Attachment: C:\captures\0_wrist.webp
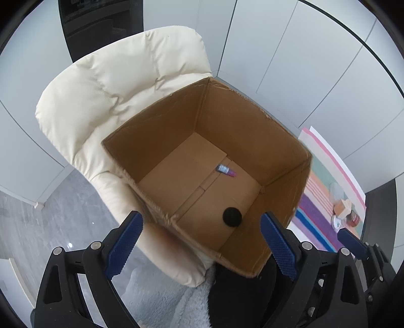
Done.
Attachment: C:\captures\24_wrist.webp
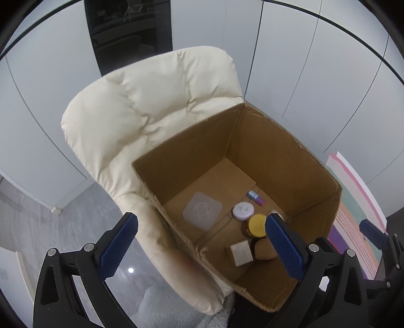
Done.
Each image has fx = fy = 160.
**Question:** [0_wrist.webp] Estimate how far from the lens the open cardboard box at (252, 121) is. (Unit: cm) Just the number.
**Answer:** 32.5

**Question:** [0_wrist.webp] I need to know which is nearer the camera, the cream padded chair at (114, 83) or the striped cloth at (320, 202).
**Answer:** cream padded chair

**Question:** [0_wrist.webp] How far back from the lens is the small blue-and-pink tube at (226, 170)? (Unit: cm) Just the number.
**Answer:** 43.8

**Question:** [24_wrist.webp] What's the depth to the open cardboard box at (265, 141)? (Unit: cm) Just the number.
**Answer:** 33.6

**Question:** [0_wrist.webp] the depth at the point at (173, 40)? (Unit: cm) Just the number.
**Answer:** 31.8

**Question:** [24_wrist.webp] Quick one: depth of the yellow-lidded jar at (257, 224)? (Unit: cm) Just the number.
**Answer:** 32.7

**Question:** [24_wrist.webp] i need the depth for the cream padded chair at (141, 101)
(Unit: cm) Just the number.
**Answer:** 32.6

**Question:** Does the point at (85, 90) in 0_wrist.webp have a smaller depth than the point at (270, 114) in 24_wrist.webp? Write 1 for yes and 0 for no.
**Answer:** 1

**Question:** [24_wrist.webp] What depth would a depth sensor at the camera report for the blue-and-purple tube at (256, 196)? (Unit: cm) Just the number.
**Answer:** 41.0

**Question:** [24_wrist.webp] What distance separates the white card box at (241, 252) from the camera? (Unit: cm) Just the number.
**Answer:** 30.2

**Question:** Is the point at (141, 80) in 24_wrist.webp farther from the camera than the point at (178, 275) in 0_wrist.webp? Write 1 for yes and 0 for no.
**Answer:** 1

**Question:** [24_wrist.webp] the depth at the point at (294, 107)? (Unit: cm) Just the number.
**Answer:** 98.8

